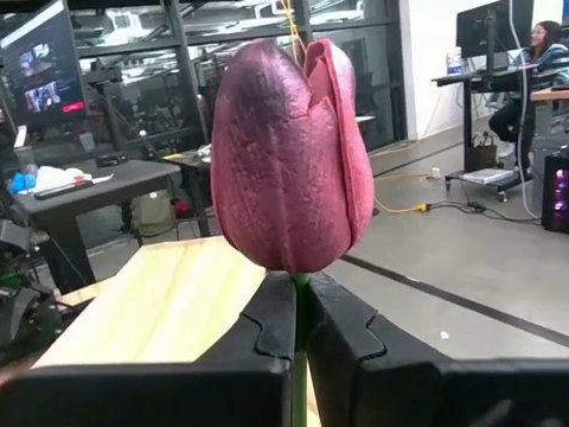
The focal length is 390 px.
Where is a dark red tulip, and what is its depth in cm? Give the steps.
Position in the image: (292, 173)
Edges: (288, 56), (295, 273)
Span in the image = √((295 - 288)² + (273 - 56)²) = 217 px
Actual span ≈ 5.1 cm
Distance from the camera = focal length × actual span / span in the image = 390 × 5.1 / 217 = 9.2 cm
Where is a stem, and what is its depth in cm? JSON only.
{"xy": [300, 279], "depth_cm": 9.4}
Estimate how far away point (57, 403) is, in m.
0.036
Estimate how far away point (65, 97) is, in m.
1.152
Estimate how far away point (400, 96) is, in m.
5.584
